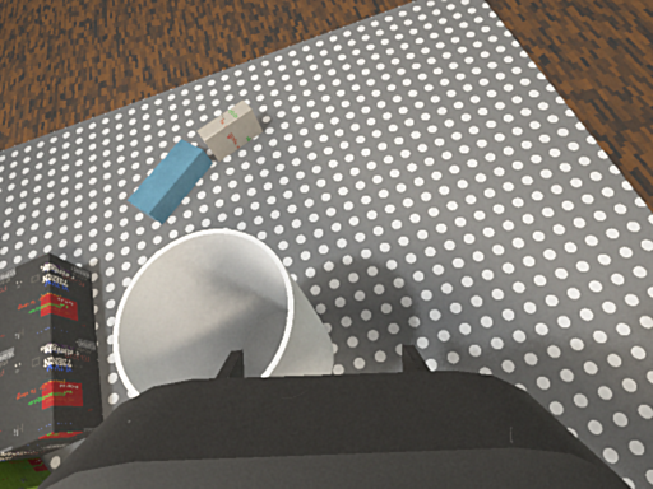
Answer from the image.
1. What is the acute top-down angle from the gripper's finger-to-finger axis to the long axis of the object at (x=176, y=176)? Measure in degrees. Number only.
55
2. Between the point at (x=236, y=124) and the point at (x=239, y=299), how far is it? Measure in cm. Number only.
23
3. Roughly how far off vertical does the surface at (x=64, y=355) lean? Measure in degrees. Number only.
0
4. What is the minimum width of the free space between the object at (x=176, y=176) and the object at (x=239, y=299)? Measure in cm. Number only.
17
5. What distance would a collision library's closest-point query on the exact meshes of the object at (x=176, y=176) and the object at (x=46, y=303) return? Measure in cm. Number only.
9
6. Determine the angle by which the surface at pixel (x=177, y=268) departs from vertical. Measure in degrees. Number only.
1
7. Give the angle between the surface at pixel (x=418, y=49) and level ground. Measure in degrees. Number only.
0
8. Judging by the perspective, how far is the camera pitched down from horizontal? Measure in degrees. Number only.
64
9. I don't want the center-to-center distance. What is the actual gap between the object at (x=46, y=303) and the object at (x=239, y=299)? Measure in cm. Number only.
14
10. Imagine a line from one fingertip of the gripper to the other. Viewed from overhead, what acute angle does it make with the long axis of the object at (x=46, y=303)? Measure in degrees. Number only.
72
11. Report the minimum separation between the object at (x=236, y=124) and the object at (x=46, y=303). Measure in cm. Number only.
19
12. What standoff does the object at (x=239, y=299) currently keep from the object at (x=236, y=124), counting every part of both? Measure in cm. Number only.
21
